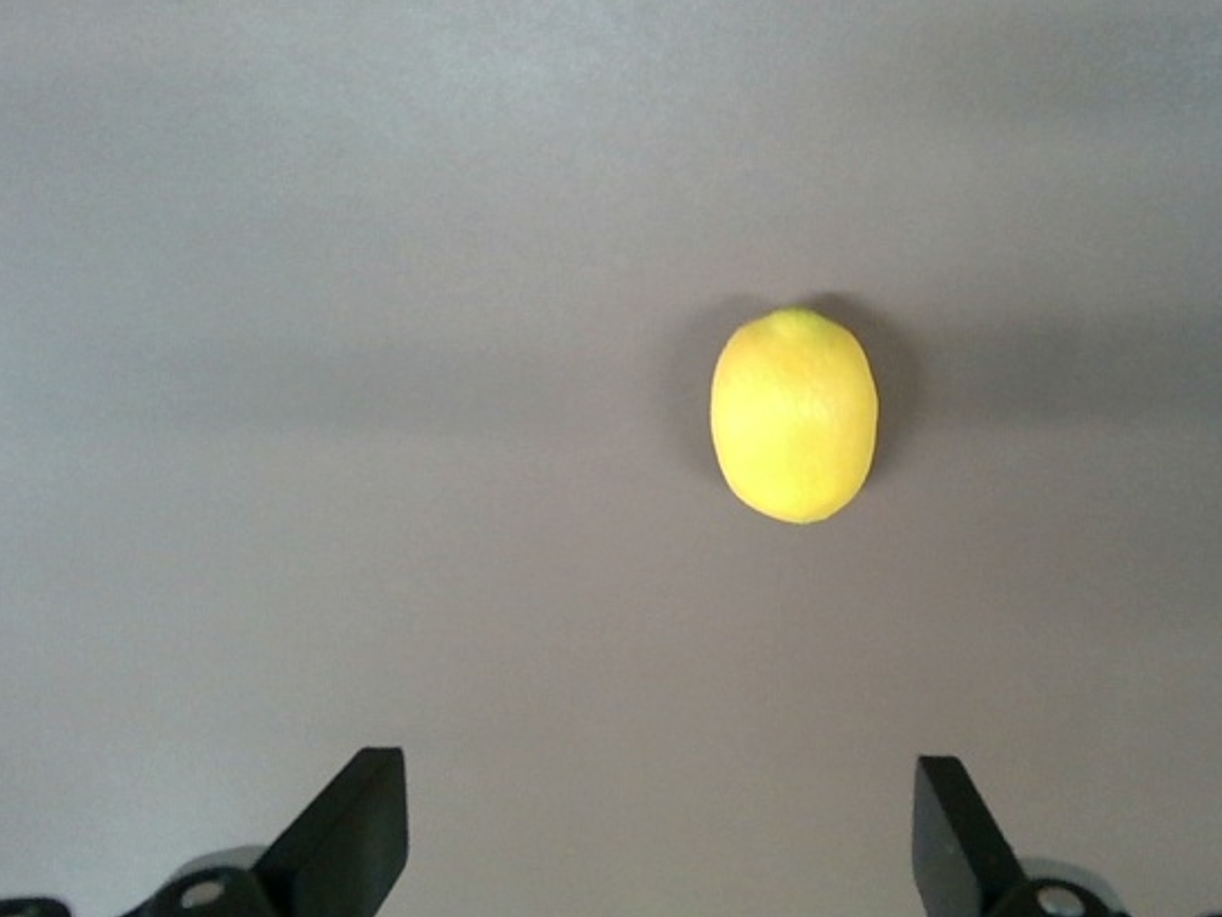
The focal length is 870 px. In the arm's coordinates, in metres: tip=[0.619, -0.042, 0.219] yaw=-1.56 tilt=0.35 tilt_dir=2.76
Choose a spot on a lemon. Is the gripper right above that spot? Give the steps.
Lemon: at (794, 393)
Spot straight below the gripper: (748, 463)
Gap right in the image ~ 0.017 m
Gap up in the image ~ 0.028 m
Image right, in the arm's axes = (cos(yaw), sin(yaw)) = (cos(-1.56), sin(-1.56)) = (0.011, -1.000)
Image up, in the arm's axes = (-sin(yaw), cos(yaw)) = (1.000, 0.011)
Move = gap right * image right + gap up * image up = 0.017 * (0.011, -1.000) + 0.028 * (1.000, 0.011) = (0.028, -0.017) m
Target = tip + move = (0.619, -0.042) + (0.028, -0.017) = (0.647, -0.059) m
Length of the move = sqrt(0.028**2 + (-0.017)**2) = 0.033 m
Lined up (within 0.02 m)? 0.033 >= 0.02, so no
